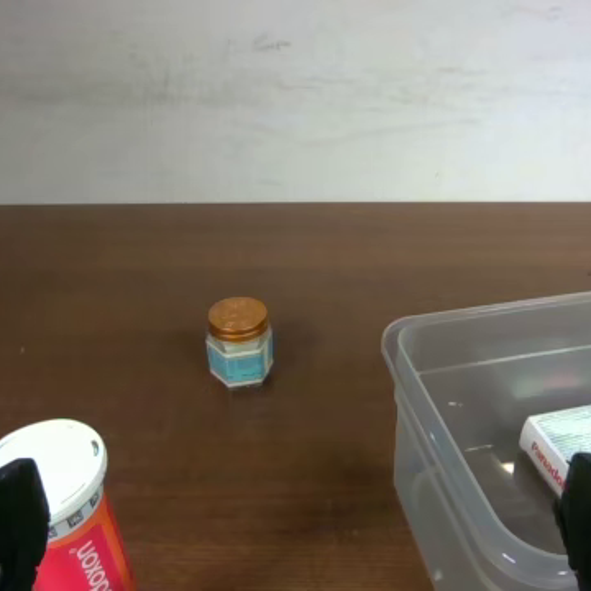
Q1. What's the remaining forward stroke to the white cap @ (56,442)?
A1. ~2.2 inches

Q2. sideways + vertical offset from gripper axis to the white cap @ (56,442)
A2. left: 3.0 inches / down: 1.6 inches

